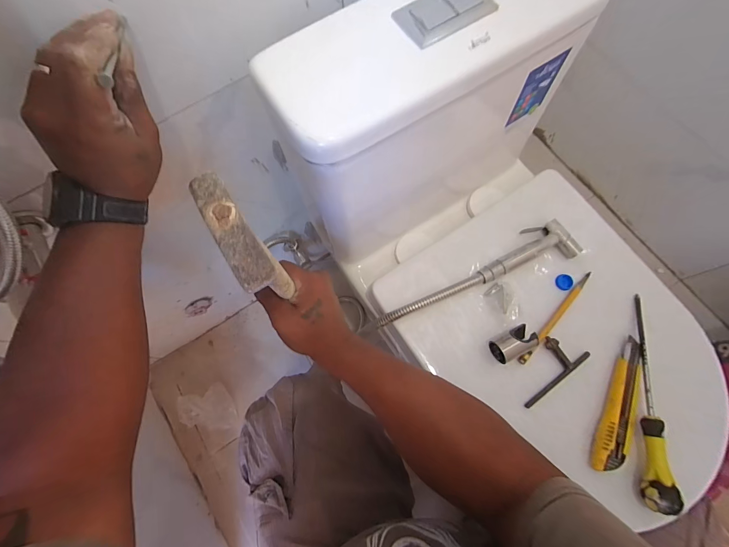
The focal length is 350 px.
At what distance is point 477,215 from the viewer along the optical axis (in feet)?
1.717

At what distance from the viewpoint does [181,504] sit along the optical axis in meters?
0.678

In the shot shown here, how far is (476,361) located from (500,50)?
0.338 m

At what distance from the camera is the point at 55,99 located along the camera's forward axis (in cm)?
23.6

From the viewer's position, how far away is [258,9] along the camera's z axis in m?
0.336

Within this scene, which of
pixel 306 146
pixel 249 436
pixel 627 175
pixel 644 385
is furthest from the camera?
pixel 627 175

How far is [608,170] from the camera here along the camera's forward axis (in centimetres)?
91.3

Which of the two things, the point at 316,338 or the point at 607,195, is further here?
the point at 607,195

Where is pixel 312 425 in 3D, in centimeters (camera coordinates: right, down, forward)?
(-7.4, 21.5, 49.3)

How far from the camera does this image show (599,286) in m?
0.466

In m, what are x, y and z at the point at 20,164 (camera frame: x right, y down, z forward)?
(-0.334, -0.106, 0.337)

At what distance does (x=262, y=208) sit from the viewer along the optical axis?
23.24 inches

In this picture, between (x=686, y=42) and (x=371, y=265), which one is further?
(x=686, y=42)

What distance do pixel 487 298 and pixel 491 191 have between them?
0.184 metres

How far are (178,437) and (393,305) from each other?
2.225 feet

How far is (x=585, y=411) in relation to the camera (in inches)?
16.88

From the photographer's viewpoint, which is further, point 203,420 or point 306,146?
point 203,420

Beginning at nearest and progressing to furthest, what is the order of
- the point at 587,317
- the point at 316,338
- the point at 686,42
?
1. the point at 316,338
2. the point at 587,317
3. the point at 686,42

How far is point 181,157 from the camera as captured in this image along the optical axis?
41.8cm

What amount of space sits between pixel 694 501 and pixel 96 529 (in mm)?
654

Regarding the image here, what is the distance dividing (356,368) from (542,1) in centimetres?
39.5

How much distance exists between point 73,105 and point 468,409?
15.88 inches

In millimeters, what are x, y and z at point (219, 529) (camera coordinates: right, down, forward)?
(-317, 559, 760)
